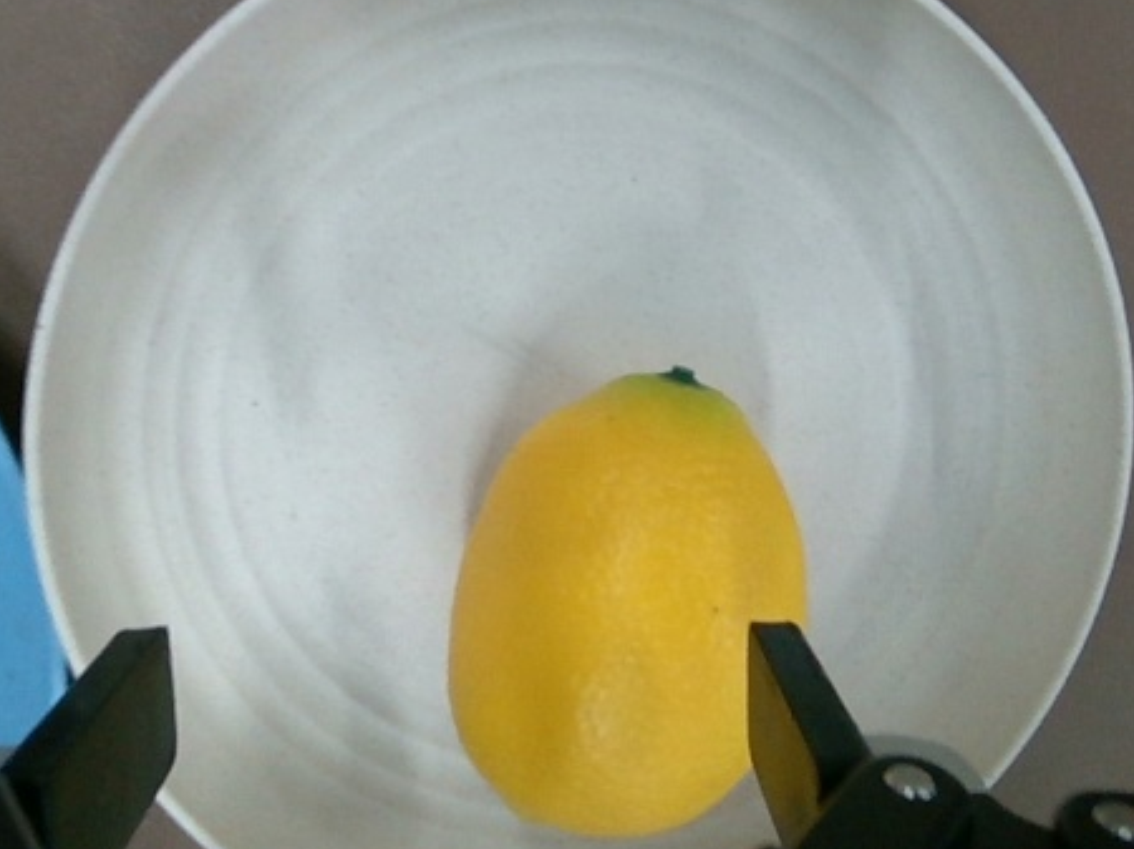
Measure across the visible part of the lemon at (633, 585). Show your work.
Real size ≈ 8.1 cm
Edge pixels: (541, 821), (712, 388)
Size in the image = √((712 - 541)² + (821 - 388)²) = 466 px
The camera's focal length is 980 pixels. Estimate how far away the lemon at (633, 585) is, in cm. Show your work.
Depth = focal length · real size / size in the image = 980 · 8.1 / 466 = 17.0 cm
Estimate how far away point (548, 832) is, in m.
0.22
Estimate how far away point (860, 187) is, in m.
0.21
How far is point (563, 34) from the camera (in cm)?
19.6
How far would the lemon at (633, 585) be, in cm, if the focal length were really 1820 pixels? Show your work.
Depth = focal length · real size / size in the image = 1820 · 8.1 / 466 = 31.6 cm
